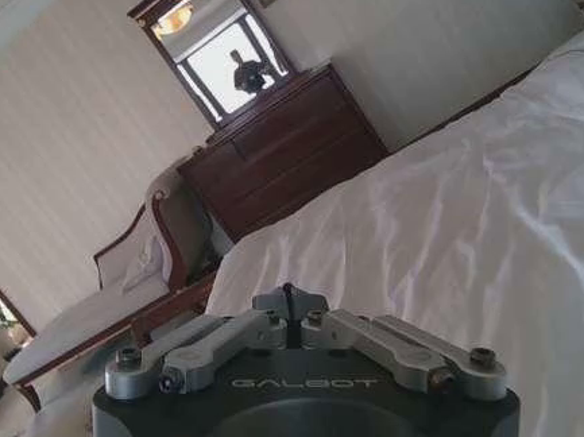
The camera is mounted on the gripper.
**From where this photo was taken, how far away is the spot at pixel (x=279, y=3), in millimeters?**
About 3391 mm.

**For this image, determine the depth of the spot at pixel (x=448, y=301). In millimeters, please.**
About 862 mm.

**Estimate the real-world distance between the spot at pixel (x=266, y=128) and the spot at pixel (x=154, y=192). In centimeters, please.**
About 77.4 cm.

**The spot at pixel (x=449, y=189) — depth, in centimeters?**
About 124.8 cm.

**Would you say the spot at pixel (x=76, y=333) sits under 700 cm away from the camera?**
Yes.

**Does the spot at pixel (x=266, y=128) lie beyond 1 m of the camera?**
Yes.

